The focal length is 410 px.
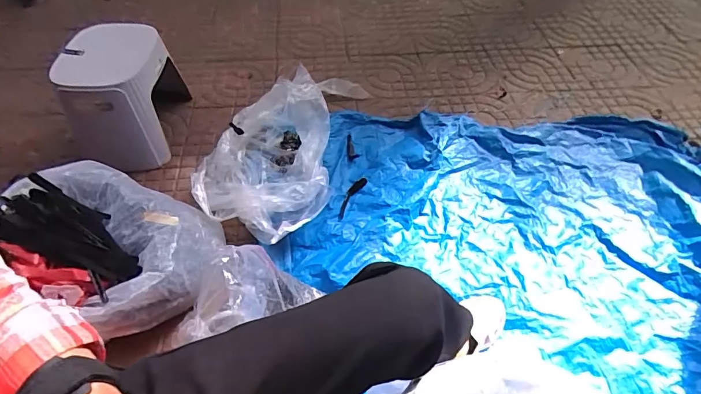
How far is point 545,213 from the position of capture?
1.030 meters

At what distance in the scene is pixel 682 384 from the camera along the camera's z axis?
0.780 metres

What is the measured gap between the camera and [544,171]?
112.2cm

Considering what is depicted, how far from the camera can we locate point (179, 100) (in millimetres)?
1222

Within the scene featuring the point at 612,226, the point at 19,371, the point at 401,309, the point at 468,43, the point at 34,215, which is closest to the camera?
the point at 19,371

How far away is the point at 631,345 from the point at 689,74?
44.70 inches

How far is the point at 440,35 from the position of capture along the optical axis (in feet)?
5.166

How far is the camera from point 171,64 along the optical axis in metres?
1.230

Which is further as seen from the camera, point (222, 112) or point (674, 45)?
point (674, 45)

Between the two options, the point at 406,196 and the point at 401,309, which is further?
the point at 406,196

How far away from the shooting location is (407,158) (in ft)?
3.573

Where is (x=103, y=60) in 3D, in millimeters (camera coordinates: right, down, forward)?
(-608, -336, 1009)

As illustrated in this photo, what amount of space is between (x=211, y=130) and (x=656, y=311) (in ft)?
3.924

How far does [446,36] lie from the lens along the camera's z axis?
5.160 feet

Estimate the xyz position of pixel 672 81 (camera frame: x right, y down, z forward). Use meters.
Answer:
(1.105, -0.395, 1.404)

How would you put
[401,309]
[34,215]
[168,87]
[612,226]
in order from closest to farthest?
[401,309], [34,215], [612,226], [168,87]

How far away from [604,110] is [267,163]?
109.3 centimetres

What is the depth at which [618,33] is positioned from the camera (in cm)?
162.9

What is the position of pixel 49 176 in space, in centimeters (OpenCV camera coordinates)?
(-56.1, -3.8, 76.4)

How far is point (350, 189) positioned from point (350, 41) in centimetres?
78.4

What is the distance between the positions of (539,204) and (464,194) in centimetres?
19.2

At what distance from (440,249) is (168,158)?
2.432 feet

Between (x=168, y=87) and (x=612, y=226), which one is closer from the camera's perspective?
(x=612, y=226)
